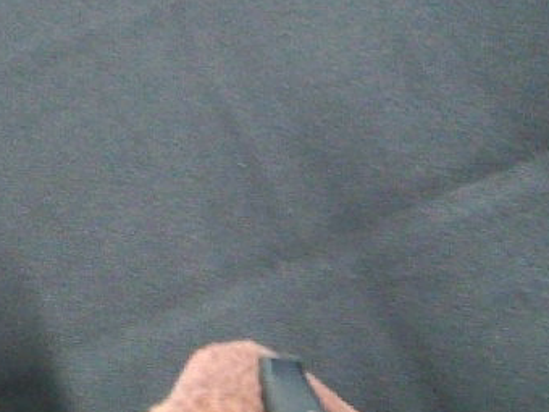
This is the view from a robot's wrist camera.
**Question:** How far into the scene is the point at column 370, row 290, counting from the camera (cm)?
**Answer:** Its depth is about 58.8 centimeters.

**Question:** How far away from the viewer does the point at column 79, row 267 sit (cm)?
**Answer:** 64.1 centimeters, roughly.

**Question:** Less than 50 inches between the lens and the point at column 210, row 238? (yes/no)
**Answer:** yes

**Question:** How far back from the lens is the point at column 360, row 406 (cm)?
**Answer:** Looks like 54.4 centimeters.

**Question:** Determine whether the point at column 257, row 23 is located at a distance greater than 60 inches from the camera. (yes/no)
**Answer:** no

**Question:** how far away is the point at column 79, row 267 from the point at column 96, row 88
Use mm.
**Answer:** I get 191 millimeters.

